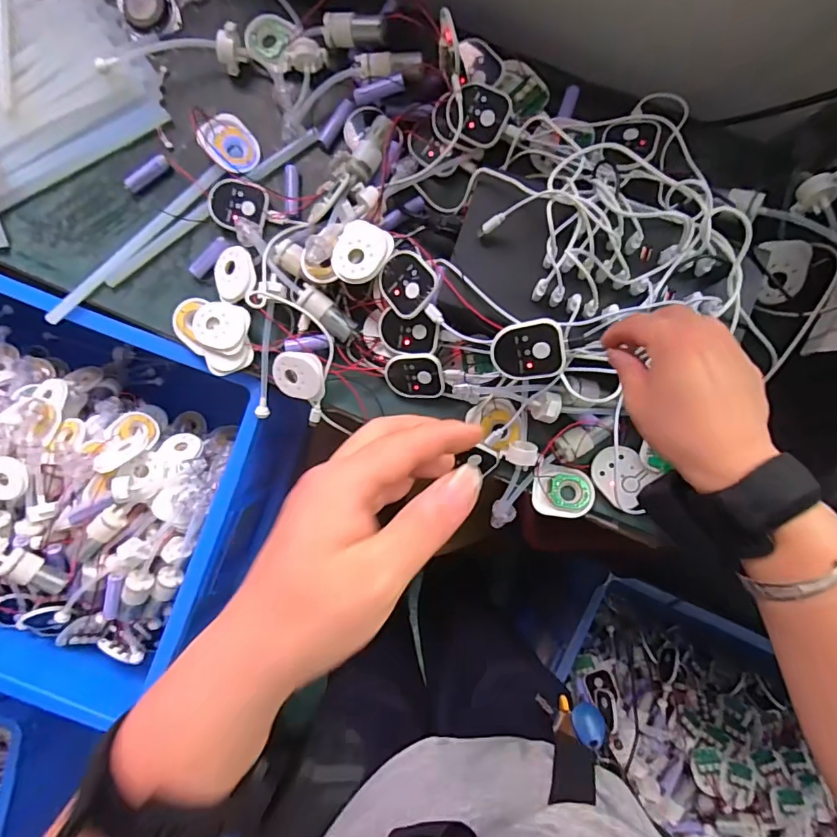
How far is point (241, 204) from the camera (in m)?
0.48
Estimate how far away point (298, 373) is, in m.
0.48
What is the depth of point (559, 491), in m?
0.46
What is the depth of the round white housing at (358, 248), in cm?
45.2
